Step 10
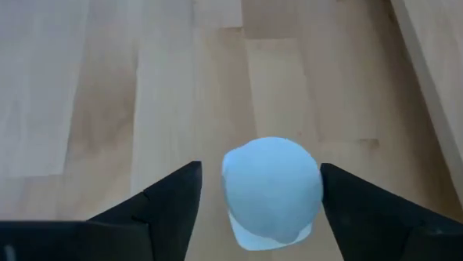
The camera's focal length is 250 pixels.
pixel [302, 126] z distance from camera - 8 in
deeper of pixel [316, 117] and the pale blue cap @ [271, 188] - pixel [316, 117]
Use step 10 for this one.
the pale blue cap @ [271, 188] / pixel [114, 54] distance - 7 in
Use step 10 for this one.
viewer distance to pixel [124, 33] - 9 in
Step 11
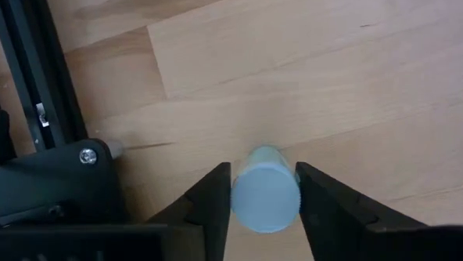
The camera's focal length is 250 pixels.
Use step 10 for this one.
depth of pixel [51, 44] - 9 in
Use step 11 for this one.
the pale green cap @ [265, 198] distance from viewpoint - 4 in
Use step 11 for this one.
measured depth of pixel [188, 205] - 3 in
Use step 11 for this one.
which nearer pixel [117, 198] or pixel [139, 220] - pixel [117, 198]
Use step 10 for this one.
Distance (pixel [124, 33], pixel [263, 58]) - 5 in
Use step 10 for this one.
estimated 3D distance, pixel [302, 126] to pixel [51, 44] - 9 in
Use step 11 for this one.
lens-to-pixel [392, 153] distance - 6 in
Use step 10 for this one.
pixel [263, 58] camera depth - 9 in
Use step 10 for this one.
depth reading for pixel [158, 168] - 7 in
